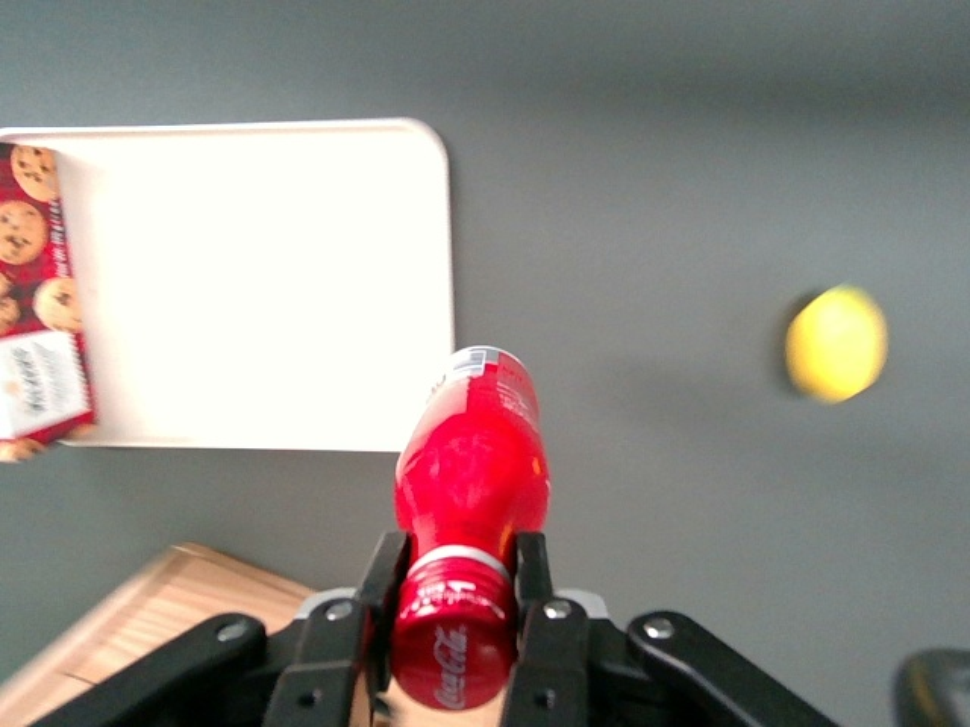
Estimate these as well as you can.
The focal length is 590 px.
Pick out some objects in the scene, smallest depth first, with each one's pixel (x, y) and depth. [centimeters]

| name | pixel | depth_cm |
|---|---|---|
| yellow lemon | [837, 346] | 42.8 |
| red cookie package | [46, 394] | 44.9 |
| white tray | [241, 285] | 47.5 |
| light wooden box | [187, 585] | 50.3 |

